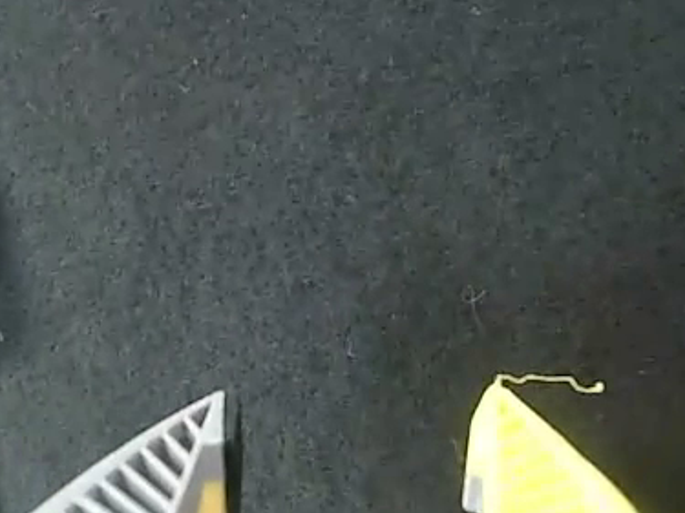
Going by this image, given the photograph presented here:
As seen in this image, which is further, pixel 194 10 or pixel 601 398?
pixel 194 10

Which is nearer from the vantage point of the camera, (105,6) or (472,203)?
(472,203)

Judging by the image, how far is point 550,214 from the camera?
15.9cm

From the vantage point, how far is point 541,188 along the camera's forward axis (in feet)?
0.53

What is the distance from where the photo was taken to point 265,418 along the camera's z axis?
0.548ft

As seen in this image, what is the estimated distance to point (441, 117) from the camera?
171 millimetres

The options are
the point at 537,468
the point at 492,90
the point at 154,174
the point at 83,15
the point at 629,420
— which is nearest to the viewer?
the point at 537,468

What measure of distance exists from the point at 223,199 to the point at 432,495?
77 millimetres

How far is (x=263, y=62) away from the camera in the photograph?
189 mm

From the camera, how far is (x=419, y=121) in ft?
0.57

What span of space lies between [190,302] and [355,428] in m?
0.05

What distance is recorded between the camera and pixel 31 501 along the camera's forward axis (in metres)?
0.18

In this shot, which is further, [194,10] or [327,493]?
[194,10]

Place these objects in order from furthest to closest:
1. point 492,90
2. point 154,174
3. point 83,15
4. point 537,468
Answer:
1. point 83,15
2. point 154,174
3. point 492,90
4. point 537,468

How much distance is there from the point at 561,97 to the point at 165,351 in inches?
3.79

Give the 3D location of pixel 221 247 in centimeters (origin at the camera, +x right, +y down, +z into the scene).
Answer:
(-2.6, -0.2, 18.0)

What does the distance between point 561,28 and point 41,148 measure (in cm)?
12.5

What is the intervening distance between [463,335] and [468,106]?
0.152 feet

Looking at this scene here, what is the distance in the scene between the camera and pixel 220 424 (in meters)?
0.12

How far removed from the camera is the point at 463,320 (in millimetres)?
159

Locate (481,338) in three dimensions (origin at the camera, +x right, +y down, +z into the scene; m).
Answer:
(0.026, 0.015, 0.157)

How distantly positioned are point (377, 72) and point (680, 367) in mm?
83

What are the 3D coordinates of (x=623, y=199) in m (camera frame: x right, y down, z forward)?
(0.050, -0.010, 0.155)
